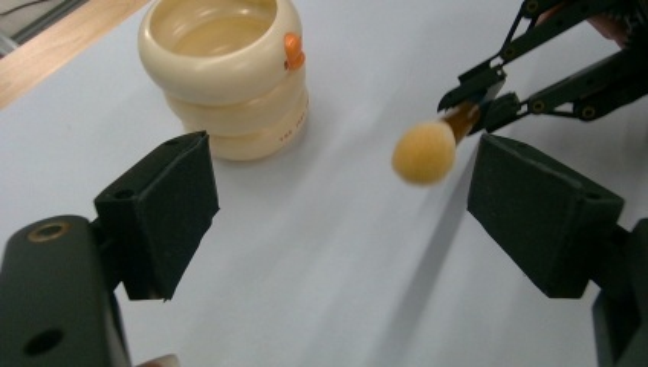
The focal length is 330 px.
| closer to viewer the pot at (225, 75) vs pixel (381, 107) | pot at (225, 75) |
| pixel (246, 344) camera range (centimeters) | 20.6 |
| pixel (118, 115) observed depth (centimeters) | 29.7 |
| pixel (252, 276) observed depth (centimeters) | 22.6 |
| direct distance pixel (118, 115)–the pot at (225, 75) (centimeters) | 17.1 |
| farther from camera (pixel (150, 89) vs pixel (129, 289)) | pixel (150, 89) |
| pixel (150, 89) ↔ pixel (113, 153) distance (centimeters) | 7.3 |
